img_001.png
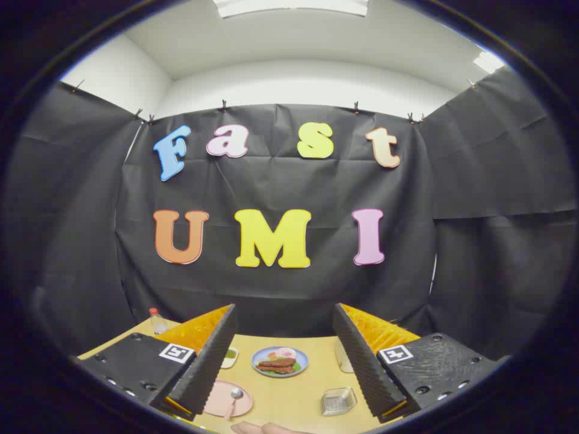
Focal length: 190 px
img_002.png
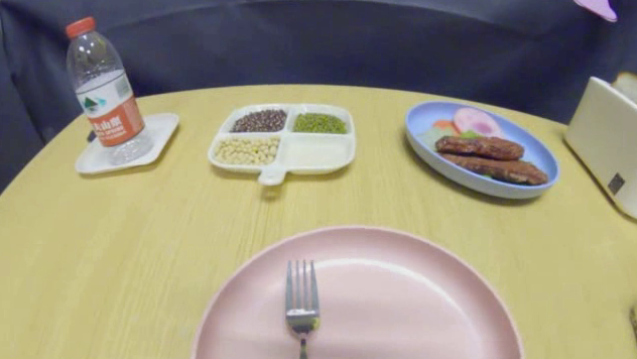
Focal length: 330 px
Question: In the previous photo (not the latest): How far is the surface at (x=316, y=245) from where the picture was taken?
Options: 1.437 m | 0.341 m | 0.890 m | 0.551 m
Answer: 0.890 m

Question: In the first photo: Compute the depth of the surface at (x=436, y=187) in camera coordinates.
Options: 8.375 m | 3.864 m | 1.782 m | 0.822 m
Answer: 0.822 m

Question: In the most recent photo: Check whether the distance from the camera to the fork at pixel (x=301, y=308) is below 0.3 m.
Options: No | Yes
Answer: Yes

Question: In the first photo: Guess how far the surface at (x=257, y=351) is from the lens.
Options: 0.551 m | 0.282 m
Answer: 0.551 m

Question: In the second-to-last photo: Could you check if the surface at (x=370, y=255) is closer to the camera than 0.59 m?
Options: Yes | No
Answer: No

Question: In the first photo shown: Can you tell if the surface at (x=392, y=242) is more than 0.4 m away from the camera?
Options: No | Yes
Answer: Yes

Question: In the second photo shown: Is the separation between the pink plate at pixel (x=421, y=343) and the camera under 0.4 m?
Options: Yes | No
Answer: Yes

